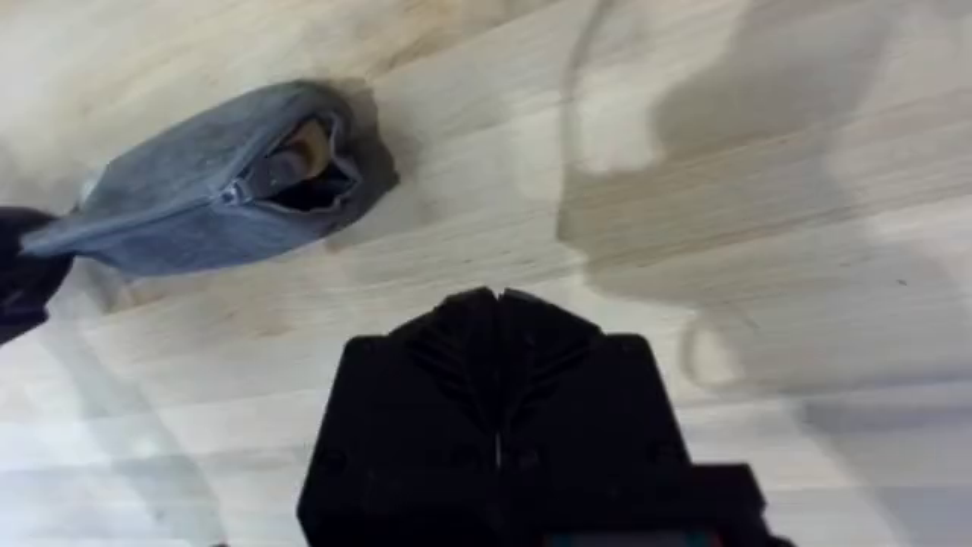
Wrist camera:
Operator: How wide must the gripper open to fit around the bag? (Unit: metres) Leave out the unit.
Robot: 0.085
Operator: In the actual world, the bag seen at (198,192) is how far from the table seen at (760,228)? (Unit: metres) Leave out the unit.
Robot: 0.276
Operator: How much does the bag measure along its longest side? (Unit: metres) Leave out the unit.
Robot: 0.181
